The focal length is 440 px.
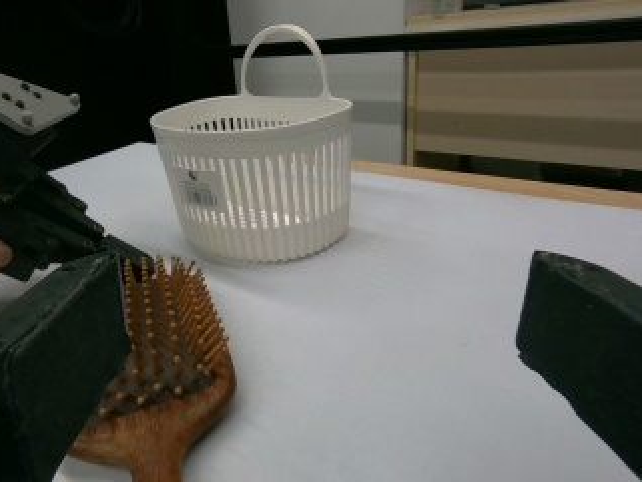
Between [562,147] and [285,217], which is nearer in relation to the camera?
[285,217]

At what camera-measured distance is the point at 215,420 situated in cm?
19.5

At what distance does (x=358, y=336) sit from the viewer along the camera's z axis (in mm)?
246

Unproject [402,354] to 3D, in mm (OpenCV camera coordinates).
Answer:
(42, 59, 232)

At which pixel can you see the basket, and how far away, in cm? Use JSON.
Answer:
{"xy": [259, 189], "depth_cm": 29.4}

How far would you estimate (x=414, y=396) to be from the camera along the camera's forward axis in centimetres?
20.6

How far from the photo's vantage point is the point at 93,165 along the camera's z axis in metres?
0.602

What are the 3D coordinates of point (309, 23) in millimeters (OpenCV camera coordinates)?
(-41, -759, 1516)

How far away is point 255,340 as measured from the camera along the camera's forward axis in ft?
0.807

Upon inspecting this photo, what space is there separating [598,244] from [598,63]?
43.05 inches

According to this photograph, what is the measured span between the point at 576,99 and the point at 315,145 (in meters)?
1.221

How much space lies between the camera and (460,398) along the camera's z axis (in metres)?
0.204

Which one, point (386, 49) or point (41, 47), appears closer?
point (41, 47)

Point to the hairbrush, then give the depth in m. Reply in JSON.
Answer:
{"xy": [169, 348], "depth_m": 0.200}

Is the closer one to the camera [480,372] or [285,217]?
[480,372]

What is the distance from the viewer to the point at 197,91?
4.401 ft

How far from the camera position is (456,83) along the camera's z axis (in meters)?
1.388

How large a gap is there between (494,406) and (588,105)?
1.295 metres

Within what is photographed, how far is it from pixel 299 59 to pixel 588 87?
0.922 metres
